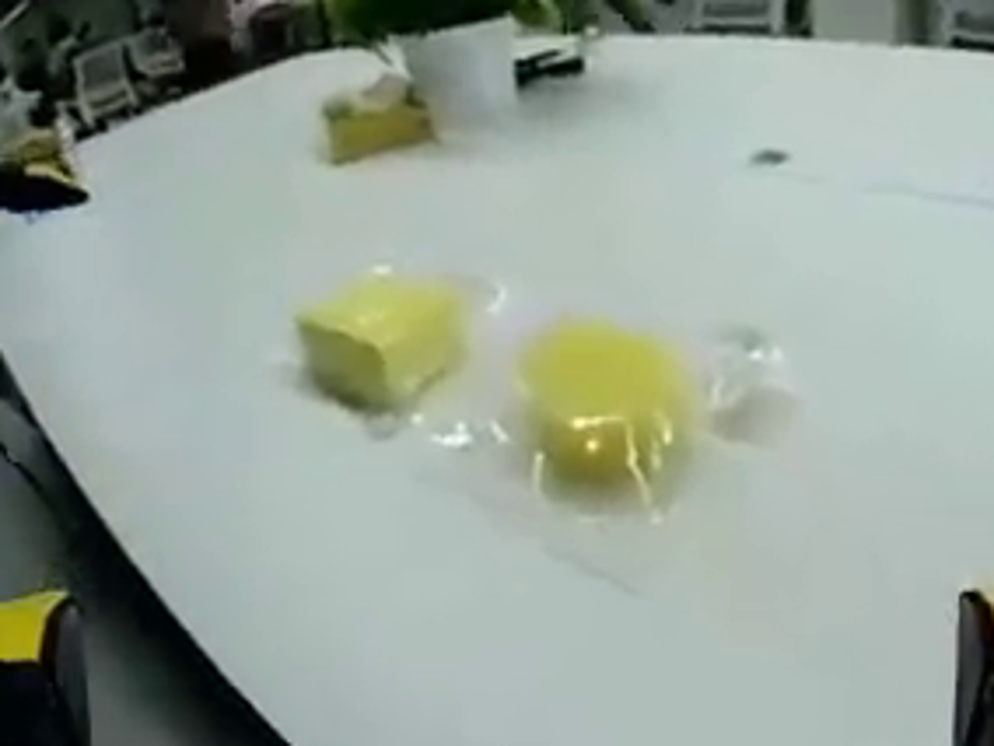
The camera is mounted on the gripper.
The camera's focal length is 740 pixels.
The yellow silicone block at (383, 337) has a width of 98 millimetres.
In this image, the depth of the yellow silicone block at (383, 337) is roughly 403 millimetres.
